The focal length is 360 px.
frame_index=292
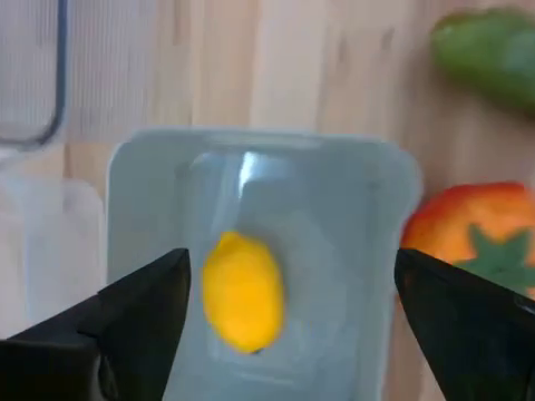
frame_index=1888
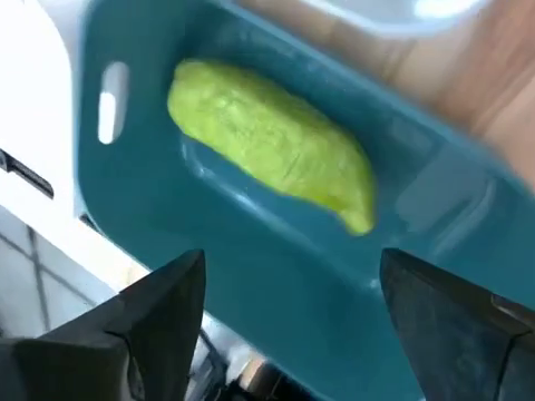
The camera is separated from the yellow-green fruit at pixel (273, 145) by 6.6 inches.
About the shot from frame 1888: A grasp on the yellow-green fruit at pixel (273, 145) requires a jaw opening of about 1.7 inches.
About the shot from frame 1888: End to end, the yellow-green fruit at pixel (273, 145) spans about 4.6 inches.
